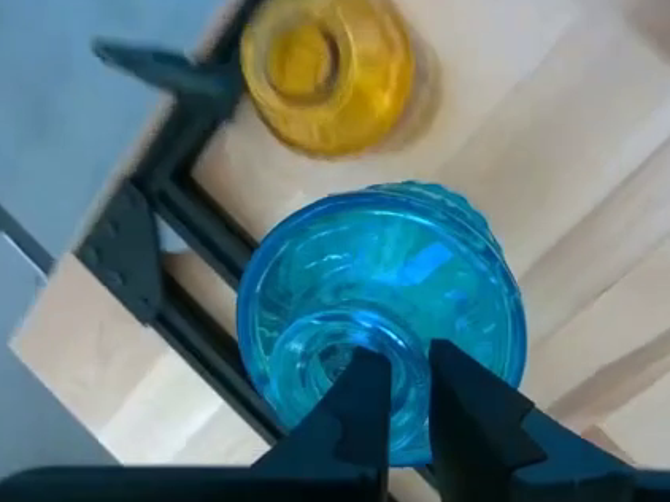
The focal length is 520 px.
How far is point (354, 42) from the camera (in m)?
0.16
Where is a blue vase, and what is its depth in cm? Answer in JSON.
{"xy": [378, 274], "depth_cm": 11.5}
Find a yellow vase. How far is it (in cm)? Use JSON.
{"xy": [326, 50], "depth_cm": 15.6}
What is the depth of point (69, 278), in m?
0.32
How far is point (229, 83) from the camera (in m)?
0.23
